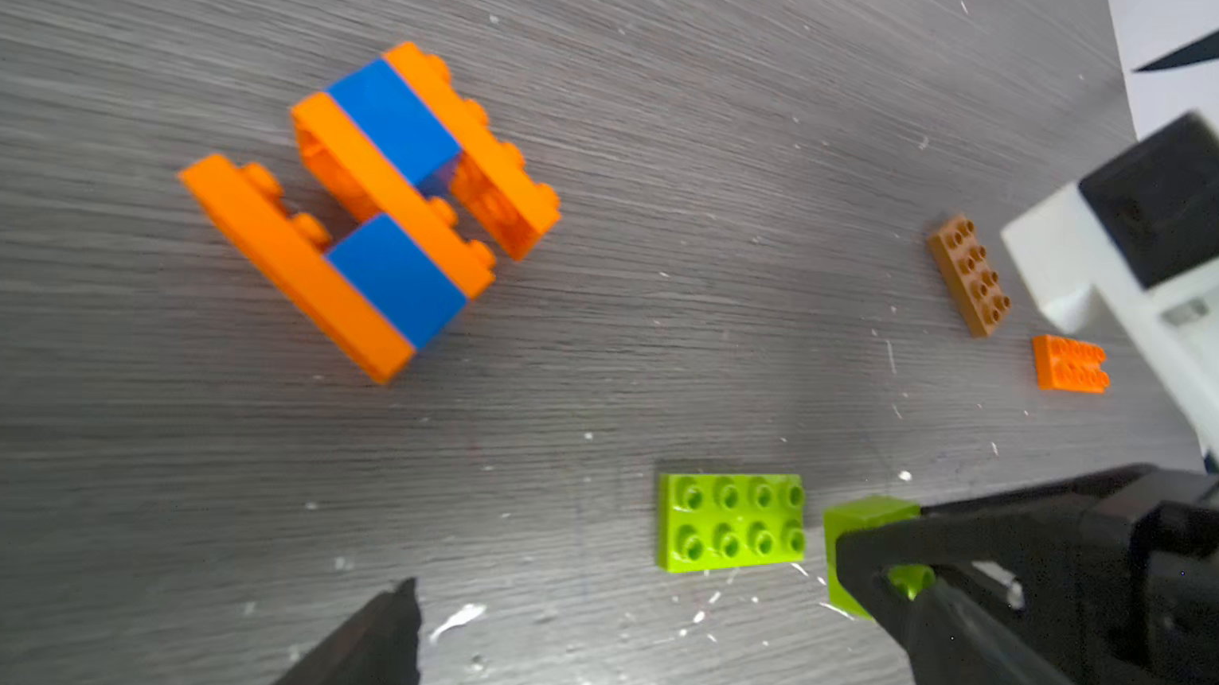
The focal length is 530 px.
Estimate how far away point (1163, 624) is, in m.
0.098
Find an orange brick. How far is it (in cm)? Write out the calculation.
Position in the image: (985, 305)
Endpoints: (945, 223), (995, 328)
Size in the image = √((995 − 945)² + (328 − 223)²) = 116 px
Real size ≈ 6.4 cm
Distance = focal length × real size / size in the image = 530 × 6.4 / 116 = 29.2 cm
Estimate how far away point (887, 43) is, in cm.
33.4
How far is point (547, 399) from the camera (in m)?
0.188
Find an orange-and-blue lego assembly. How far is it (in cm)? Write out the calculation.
Position in the image: (396, 143)
Endpoints: (276, 284), (475, 102)
Size in the image = √((475 − 276)² + (284 − 102)²) = 270 px
Real size ≈ 7.4 cm
Distance = focal length × real size / size in the image = 530 × 7.4 / 270 = 14.5 cm
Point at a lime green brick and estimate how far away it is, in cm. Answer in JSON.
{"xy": [730, 521], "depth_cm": 20.2}
